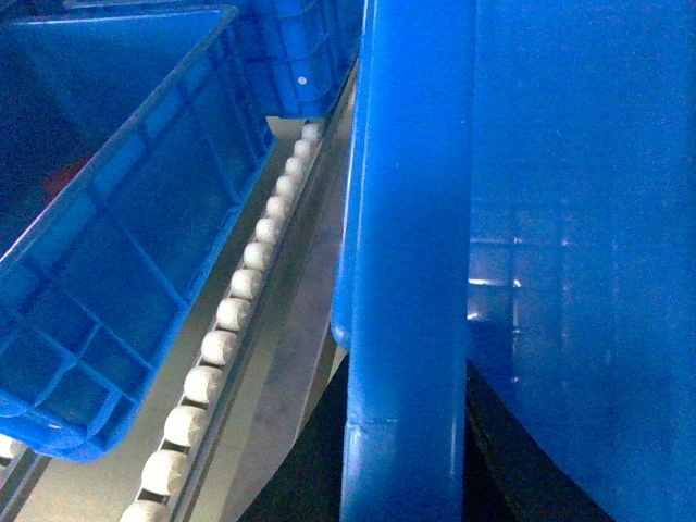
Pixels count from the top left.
Operator: Tell me: the surface at x=288, y=345 or the surface at x=263, y=299, which is nearer the camera? Answer in JSON.
Robot: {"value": "surface at x=288, y=345"}
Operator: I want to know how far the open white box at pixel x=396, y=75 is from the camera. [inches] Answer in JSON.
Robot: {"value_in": null}
Operator: What's the depth to the ribbed blue box at pixel x=120, y=239 (inches)? Answer in JSON.
Robot: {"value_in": 12.6}
